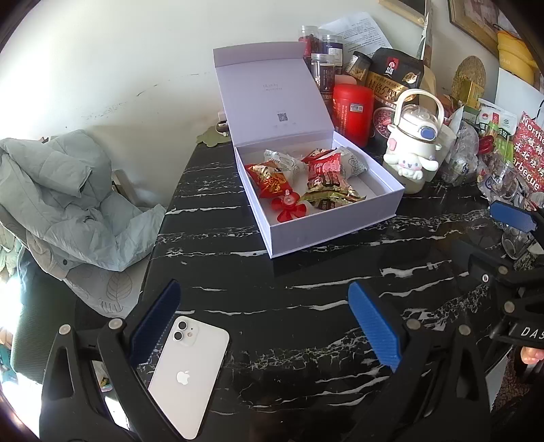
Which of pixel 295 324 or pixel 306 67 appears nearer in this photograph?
pixel 295 324

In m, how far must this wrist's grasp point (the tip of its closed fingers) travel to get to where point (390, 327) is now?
0.084

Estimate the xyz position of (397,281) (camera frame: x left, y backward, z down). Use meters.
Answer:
(-0.174, -0.228, 0.085)

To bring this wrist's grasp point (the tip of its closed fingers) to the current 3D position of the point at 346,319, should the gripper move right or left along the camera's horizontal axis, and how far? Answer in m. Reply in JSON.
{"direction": "right", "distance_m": 0.093}

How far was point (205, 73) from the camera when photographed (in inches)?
20.09

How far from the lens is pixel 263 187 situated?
0.318 metres

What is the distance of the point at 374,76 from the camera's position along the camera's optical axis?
1.352 ft

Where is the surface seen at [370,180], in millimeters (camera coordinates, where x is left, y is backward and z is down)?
(-193, -345, -69)

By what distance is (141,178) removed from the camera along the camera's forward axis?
0.762 meters

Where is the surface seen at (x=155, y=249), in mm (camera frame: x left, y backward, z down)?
(176, -299, 51)

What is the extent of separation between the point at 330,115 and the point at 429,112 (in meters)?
0.259

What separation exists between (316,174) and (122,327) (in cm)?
35.4

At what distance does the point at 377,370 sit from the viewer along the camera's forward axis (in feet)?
0.510

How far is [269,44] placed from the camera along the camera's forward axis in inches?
14.02

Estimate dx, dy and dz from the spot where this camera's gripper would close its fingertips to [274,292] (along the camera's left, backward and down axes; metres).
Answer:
(-0.011, -0.110, 0.055)

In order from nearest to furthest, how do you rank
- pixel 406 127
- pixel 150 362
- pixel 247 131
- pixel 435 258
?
pixel 150 362
pixel 435 258
pixel 406 127
pixel 247 131

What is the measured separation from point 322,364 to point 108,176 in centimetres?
89.2

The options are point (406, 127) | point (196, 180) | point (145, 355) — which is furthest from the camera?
point (196, 180)

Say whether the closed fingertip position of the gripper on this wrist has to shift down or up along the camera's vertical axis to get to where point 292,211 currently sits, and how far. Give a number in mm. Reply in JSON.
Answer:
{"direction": "up", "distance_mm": 44}

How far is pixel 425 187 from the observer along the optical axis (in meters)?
0.355

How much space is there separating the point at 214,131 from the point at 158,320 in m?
0.621

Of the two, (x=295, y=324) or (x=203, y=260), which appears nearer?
(x=295, y=324)

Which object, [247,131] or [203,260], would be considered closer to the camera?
[203,260]

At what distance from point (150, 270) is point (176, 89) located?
0.569 m

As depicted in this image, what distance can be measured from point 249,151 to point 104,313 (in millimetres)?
679

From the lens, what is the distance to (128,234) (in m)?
0.616

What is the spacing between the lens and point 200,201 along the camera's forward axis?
37.0 centimetres
